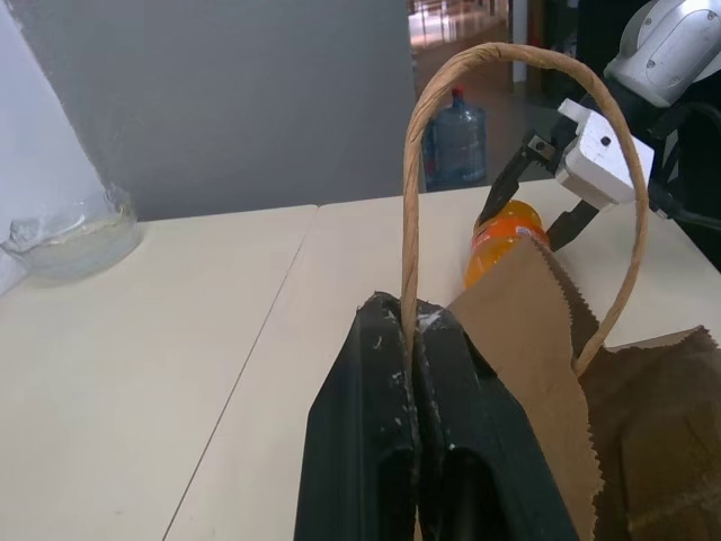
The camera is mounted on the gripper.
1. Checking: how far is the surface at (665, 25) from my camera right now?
about 27.0 centimeters
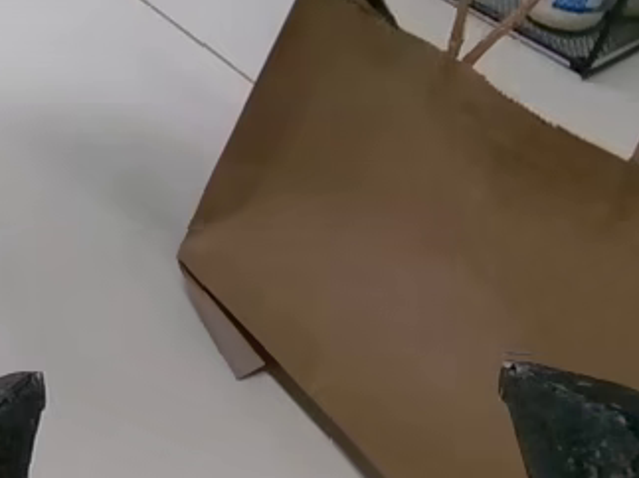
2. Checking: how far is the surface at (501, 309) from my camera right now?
about 26.0 centimeters
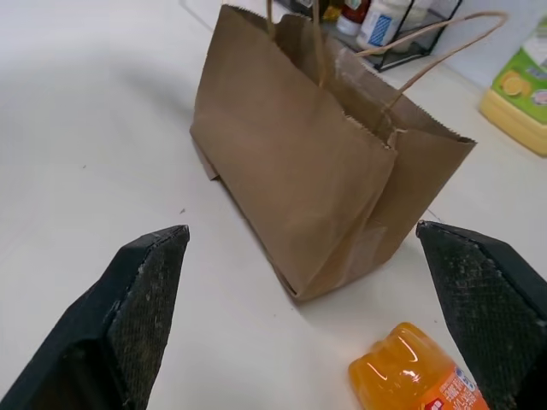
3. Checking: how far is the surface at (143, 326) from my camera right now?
about 6.8 centimeters
